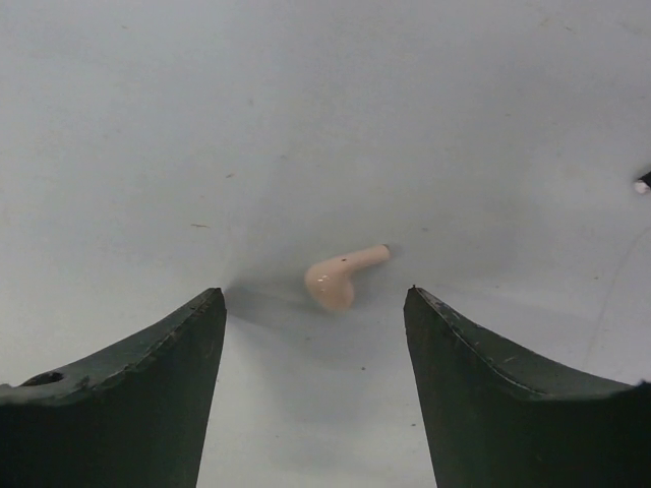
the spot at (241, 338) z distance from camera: 15.3 centimetres
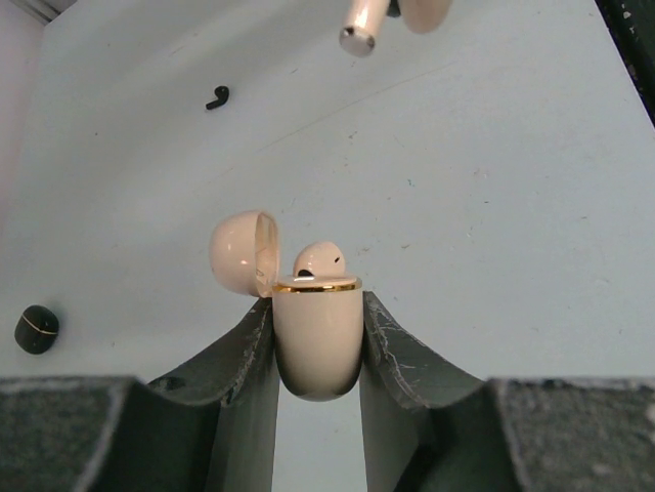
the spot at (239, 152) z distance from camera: 41.2 centimetres
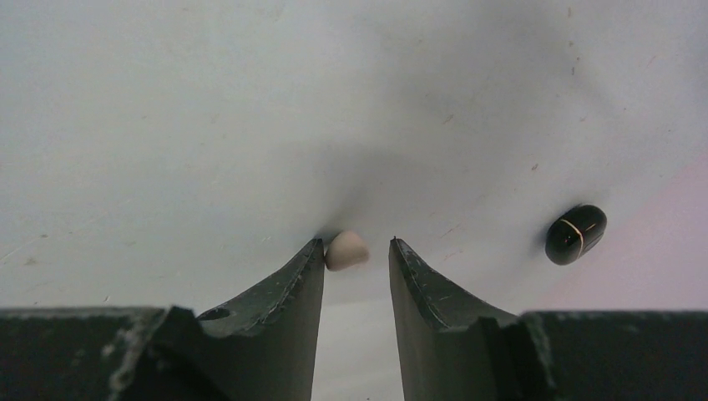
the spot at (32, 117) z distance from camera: 7.5 centimetres
